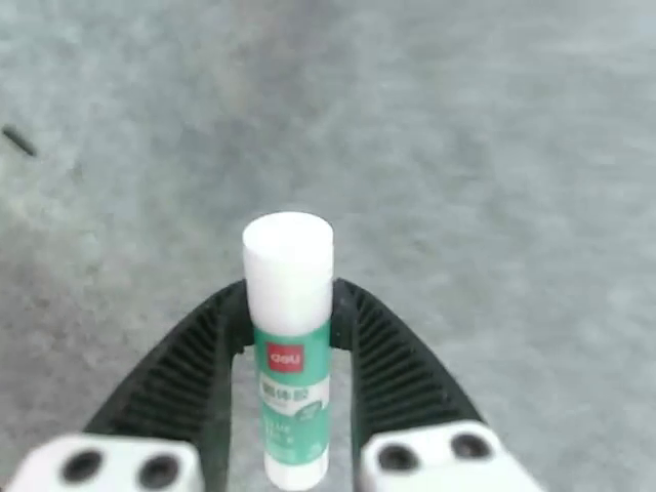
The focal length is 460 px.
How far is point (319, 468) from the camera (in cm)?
14.6
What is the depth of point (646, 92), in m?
0.167
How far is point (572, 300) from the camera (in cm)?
19.5
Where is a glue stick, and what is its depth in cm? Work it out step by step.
Location: (288, 245)
Endpoints: (255, 351), (329, 351)
Span in the image = 329 - 255 = 74 px
Actual span ~ 2.0 cm
Depth = focal length * actual span / span in the image = 460 * 2.0 / 74 = 12.4 cm
